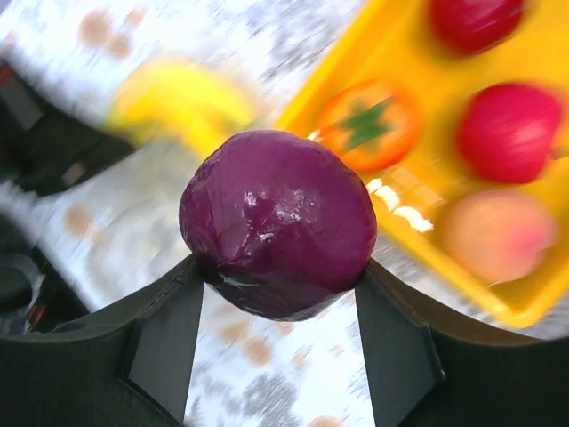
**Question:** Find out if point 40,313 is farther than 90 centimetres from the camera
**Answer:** no

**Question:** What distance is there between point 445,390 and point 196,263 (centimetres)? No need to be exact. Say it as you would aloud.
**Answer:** nine centimetres

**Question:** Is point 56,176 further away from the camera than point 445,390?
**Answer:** yes

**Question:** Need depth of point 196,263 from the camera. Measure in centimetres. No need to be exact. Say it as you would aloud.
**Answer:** thirteen centimetres

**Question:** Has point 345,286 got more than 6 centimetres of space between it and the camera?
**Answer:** yes

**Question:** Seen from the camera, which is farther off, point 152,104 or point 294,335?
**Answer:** point 294,335

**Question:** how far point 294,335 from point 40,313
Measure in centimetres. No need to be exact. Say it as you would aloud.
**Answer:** thirty centimetres

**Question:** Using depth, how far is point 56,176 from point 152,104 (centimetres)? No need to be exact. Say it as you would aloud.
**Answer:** ten centimetres

